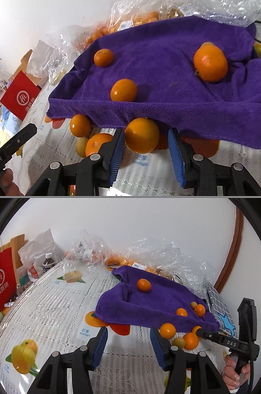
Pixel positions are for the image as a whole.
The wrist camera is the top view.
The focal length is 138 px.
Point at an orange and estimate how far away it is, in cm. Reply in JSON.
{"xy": [142, 135], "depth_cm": 11.4}
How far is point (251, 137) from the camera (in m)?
0.088
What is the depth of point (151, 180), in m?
0.112
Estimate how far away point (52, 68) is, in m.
0.355
